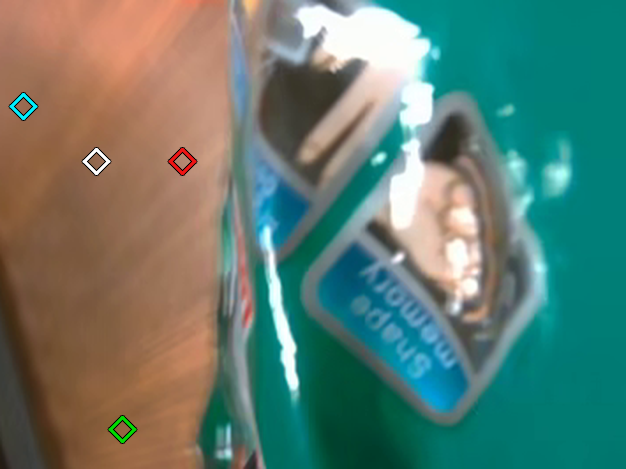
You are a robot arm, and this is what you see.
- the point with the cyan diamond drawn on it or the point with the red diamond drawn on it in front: The point with the red diamond drawn on it
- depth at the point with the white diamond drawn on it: 33.7cm
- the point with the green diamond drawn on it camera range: 35.5cm
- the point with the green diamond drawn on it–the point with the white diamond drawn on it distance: 16.7cm
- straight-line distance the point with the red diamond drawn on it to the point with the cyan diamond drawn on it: 16.3cm
